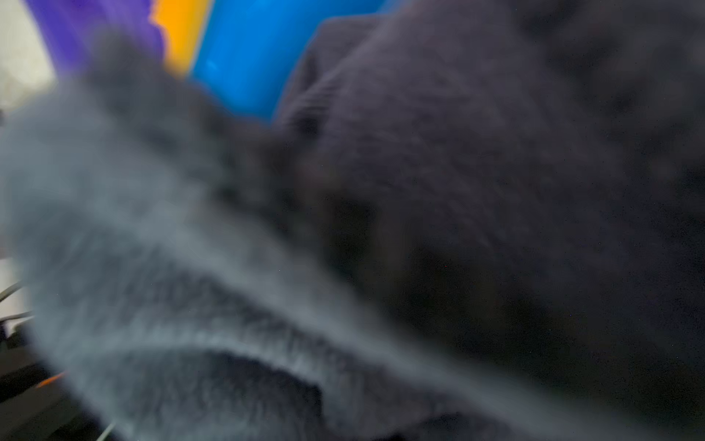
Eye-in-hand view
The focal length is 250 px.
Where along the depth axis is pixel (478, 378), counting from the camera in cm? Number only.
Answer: 7.1
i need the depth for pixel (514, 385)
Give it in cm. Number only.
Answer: 7.1
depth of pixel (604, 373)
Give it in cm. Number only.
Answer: 6.8
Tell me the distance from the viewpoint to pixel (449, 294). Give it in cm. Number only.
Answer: 7.4
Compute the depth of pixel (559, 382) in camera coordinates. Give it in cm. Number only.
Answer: 7.0
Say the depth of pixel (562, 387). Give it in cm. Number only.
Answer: 6.9
